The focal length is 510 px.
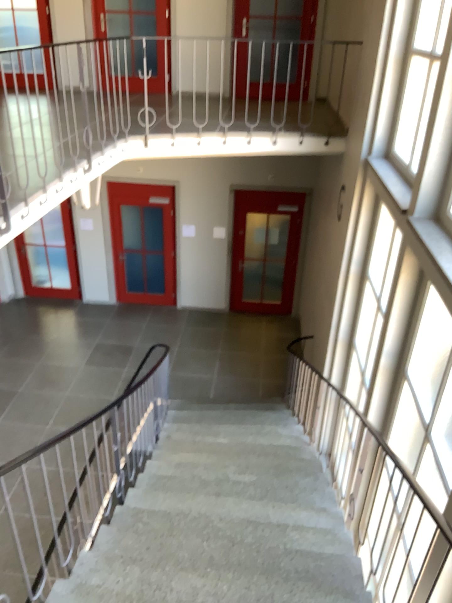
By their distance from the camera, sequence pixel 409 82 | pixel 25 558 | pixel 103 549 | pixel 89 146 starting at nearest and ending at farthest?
pixel 25 558 → pixel 103 549 → pixel 409 82 → pixel 89 146

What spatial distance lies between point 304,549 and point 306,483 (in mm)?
1130

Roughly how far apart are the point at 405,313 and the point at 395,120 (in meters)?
1.74

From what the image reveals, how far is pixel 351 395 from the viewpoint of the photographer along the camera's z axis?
4656 mm

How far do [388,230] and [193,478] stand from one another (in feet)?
8.83

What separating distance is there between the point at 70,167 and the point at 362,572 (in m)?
3.51

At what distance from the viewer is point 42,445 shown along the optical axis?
2342 mm

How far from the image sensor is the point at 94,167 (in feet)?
14.5

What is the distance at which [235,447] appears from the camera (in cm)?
490

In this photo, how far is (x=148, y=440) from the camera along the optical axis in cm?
474

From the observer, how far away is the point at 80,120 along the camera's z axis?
4.18 metres

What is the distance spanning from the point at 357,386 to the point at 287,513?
152 cm

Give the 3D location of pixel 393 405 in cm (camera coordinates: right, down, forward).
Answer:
(125, 82, 377)

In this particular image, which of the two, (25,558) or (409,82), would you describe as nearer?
(25,558)

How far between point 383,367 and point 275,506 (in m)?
1.32

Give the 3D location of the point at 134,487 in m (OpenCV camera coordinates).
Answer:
(-0.69, 1.46, 3.84)

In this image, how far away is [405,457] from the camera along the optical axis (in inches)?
139

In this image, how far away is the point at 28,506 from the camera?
7.22 feet

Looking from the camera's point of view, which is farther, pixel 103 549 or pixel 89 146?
pixel 89 146

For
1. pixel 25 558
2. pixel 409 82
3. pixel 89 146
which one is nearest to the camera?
pixel 25 558

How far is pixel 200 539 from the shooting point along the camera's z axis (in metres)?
3.15

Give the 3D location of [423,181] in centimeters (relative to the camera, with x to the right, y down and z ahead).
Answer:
(122, -70, 310)
